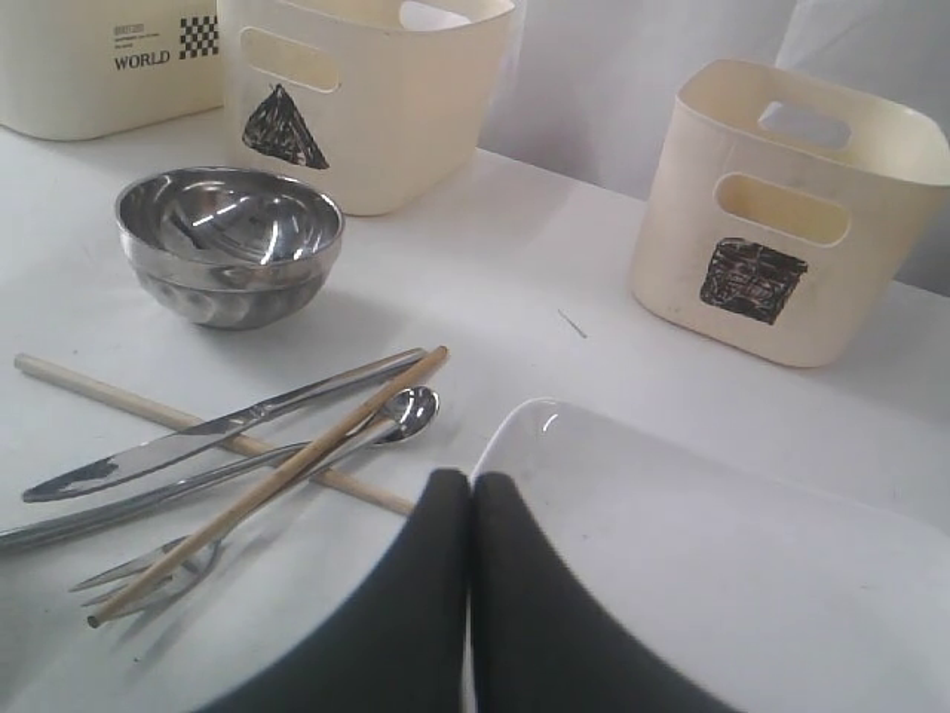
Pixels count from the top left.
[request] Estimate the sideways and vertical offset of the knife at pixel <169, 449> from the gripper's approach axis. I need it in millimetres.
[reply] Left: 137 mm / down: 101 mm
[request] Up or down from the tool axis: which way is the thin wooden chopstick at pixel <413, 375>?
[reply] Down
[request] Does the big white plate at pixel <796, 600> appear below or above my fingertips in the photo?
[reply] Below
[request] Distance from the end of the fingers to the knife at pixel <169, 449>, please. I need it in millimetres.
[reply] Around 262 mm
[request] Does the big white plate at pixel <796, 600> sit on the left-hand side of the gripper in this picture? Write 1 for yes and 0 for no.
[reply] 0
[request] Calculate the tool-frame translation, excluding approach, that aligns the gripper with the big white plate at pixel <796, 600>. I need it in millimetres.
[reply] Right: 148 mm / down: 160 mm
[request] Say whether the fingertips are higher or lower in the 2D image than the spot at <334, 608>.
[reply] Higher
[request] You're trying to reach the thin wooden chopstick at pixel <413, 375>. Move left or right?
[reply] Left
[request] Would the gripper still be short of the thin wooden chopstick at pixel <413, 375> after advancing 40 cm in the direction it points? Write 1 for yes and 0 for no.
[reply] 0
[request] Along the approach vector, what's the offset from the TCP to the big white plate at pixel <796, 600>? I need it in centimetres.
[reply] Around 16.5 cm
